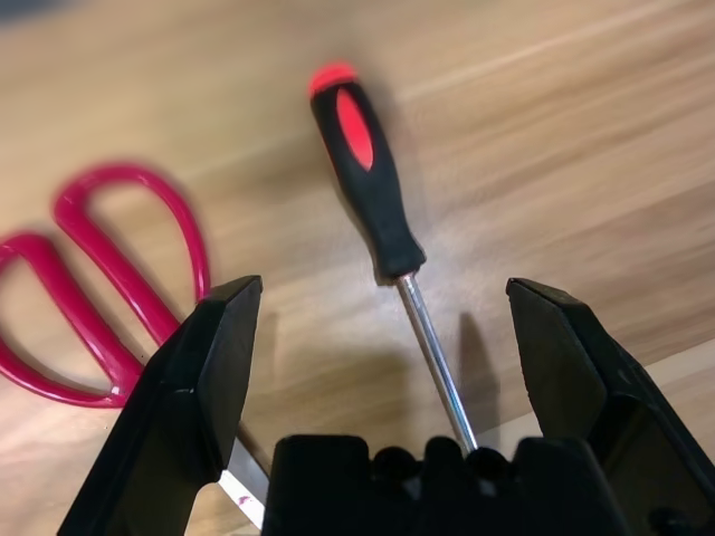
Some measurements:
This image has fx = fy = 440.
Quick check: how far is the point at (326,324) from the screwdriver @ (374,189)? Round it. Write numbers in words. Two inches.
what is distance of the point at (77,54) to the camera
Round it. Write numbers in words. Eight inches.
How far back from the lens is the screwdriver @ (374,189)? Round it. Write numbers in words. Six inches.
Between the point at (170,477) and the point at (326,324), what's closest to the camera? The point at (170,477).
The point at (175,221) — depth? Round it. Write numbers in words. Seven inches.
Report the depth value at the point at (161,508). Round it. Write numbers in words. Three inches.
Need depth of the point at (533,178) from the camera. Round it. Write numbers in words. Seven inches.
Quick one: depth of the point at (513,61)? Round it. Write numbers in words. Seven inches.
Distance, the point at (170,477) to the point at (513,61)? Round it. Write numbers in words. Eight inches.
